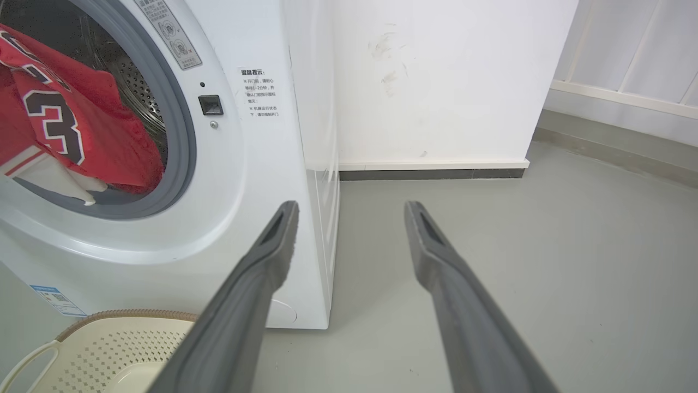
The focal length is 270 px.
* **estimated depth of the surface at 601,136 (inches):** 44
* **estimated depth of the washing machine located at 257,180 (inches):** 13
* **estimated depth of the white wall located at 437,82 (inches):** 32
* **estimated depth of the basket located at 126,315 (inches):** 18
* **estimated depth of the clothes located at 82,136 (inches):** 11
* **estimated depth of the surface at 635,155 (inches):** 40
